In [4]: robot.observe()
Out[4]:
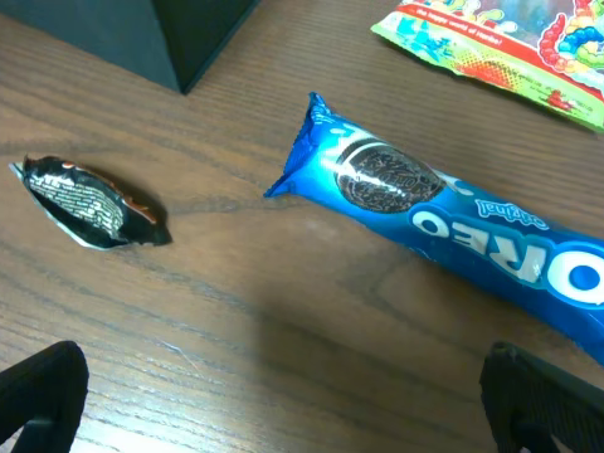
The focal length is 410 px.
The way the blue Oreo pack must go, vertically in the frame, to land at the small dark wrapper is up.
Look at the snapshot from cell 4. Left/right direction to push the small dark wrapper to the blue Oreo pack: right.
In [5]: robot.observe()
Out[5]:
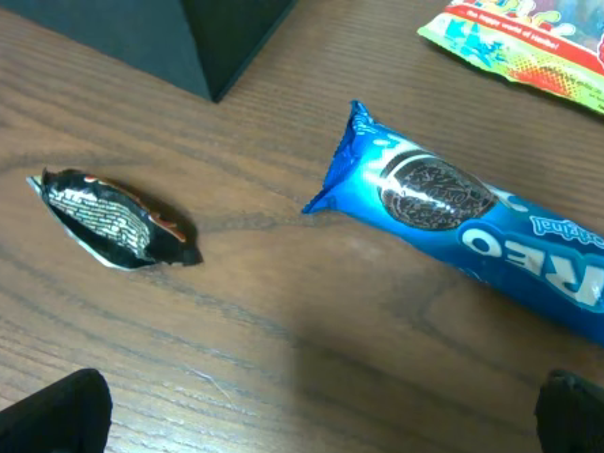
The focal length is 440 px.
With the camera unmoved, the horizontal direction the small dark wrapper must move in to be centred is right.
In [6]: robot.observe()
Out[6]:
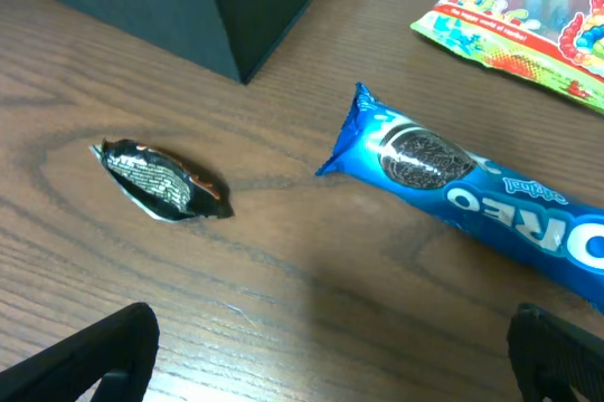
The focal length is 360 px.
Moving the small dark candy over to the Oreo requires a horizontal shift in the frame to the right.
